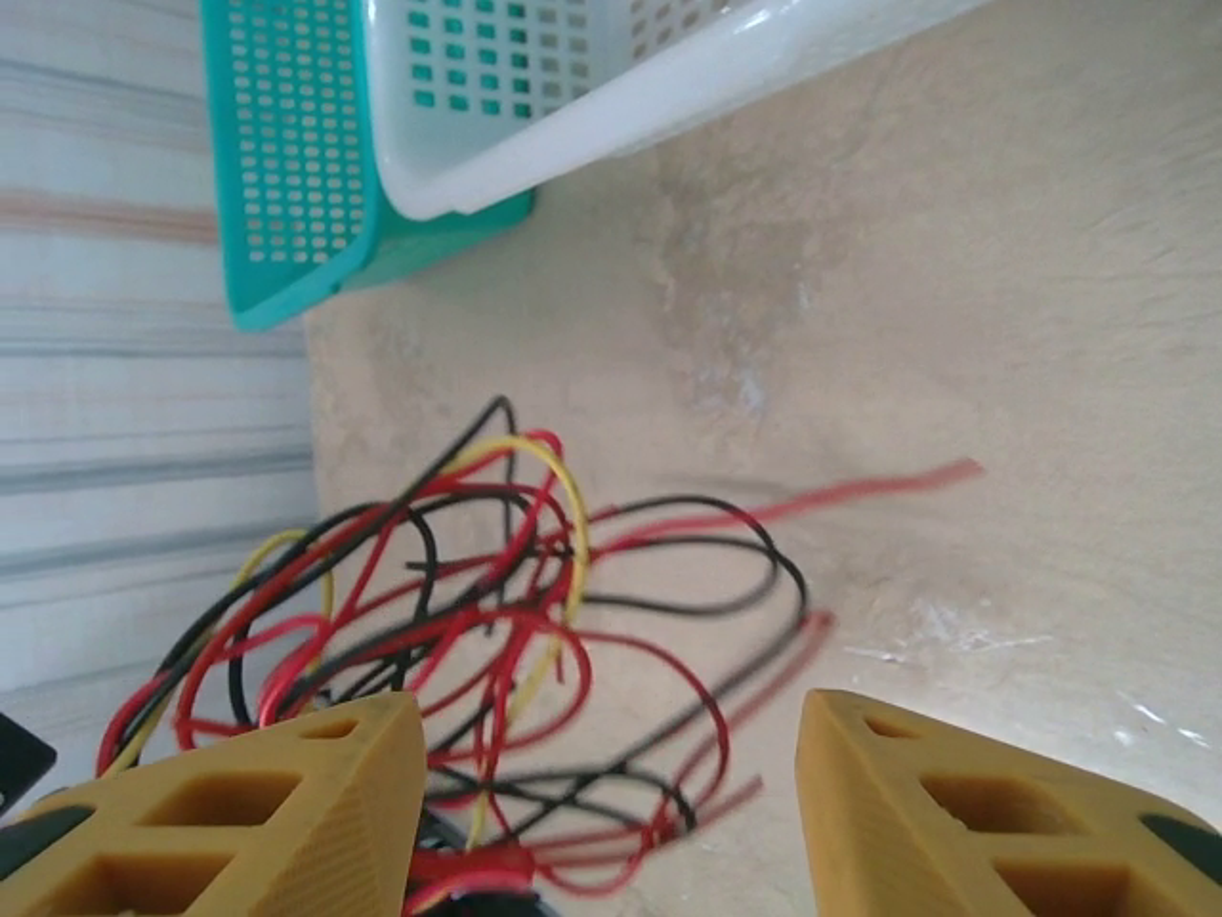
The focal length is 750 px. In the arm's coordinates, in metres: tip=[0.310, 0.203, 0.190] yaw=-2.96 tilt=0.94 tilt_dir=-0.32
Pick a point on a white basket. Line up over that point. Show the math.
White basket: pixel (499, 96)
Going straight down, the gripper lands at: (1109, 546)
Gap right in the picture: about -0.209 m
Gap up in the picture: about 0.169 m
Picture right, in the arm's axes = (cos(yaw), sin(yaw)) = (cos(-2.96), sin(-2.96)) = (-0.984, -0.181)
Picture up, in the arm's axes = (-sin(yaw), cos(yaw)) = (0.181, -0.984)
Move = gap right * picture right + gap up * picture up = -0.209 * (-0.984, -0.181) + 0.169 * (0.181, -0.984) = (0.236, -0.128) m
New position = tip + move = (0.310, 0.203) + (0.236, -0.128) = (0.546, 0.075) m
Distance to move = sqrt(0.236^2 + (-0.128)^2) = 0.268 m
Lined up before the move (within 0.02 m)? 0.268 >= 0.02, so no
